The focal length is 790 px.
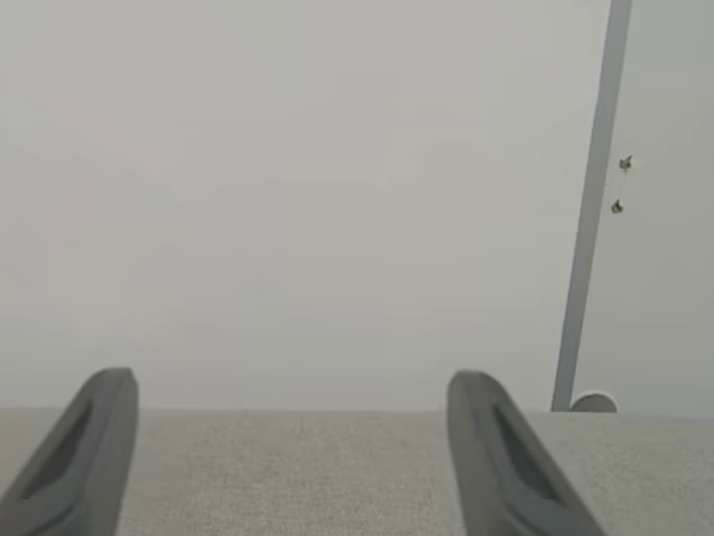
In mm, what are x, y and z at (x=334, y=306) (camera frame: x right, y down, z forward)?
(-19, 31, 643)

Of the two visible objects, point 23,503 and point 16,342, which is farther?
point 16,342

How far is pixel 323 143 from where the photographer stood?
59.7 centimetres

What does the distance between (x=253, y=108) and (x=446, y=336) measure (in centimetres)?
24.4

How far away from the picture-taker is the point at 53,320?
2.038 ft

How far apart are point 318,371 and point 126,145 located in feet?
0.79

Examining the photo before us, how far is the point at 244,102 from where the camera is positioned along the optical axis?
58.0cm

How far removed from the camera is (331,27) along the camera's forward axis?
0.57 meters

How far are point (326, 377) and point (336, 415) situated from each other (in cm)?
18.8

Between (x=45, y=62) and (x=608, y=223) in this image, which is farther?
(x=608, y=223)

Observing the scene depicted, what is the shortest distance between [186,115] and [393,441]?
289 mm

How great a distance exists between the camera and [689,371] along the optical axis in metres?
0.77

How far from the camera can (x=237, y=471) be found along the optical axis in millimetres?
404

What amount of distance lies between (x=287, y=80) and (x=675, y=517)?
0.38 meters

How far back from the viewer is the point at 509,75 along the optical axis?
592 mm

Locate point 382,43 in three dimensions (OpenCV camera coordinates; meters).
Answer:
(0.018, -0.164, 0.576)

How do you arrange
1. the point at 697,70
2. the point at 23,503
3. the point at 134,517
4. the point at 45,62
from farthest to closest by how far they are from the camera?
the point at 697,70
the point at 45,62
the point at 134,517
the point at 23,503

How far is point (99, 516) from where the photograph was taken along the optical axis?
0.09 m

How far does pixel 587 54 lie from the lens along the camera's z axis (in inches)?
23.30

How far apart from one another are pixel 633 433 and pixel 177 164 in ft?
1.20

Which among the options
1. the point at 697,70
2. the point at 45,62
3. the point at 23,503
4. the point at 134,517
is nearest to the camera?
the point at 23,503

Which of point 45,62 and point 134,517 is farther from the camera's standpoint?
point 45,62

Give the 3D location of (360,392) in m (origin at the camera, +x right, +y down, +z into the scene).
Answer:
(0.002, 0.105, 0.672)
